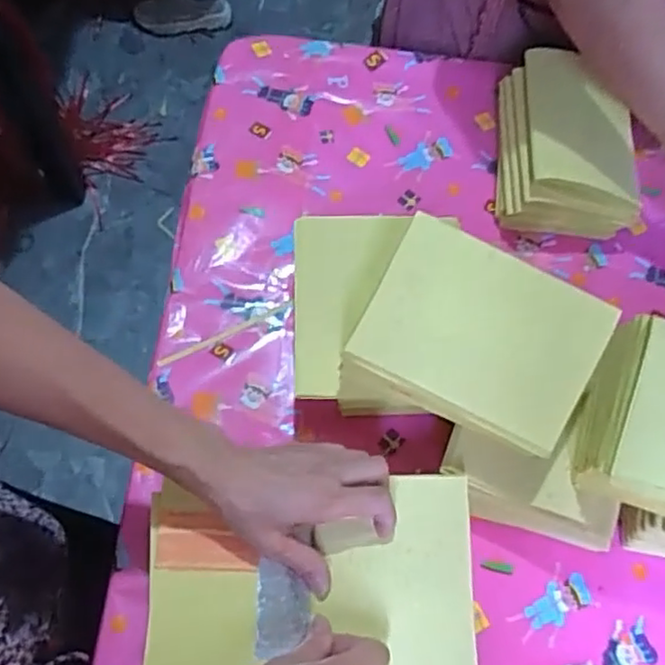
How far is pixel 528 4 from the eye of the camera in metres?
0.684

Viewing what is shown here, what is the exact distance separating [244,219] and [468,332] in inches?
11.27

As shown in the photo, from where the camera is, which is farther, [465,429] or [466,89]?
[466,89]

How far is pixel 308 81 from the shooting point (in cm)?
72.3

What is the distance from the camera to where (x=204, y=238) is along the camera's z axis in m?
0.648

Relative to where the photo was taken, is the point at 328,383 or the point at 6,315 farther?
the point at 328,383

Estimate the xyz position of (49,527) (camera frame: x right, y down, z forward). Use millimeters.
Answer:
(-260, 179, 604)

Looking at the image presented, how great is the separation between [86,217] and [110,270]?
0.461 ft

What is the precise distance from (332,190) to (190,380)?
0.797 ft

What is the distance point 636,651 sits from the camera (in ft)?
1.764

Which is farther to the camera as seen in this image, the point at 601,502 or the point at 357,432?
the point at 357,432

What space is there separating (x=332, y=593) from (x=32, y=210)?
1.288 m

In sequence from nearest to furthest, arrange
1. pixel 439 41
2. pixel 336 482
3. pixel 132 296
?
pixel 336 482 < pixel 439 41 < pixel 132 296

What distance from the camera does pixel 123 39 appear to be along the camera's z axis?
5.591 feet

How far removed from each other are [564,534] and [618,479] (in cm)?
10.5

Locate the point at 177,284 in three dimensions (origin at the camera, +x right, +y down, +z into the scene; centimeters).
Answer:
(-14.7, -4.6, 62.8)

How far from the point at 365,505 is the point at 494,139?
0.445 metres

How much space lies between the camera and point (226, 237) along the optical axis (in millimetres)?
648

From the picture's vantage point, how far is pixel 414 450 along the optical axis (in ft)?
1.932

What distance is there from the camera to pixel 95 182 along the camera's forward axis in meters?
1.526

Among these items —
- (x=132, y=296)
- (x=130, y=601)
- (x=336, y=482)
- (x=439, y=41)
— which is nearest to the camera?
(x=336, y=482)

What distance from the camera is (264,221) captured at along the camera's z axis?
65.8 centimetres

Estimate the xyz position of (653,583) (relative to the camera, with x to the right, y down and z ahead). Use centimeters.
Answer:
(27.3, 21.4, 55.9)
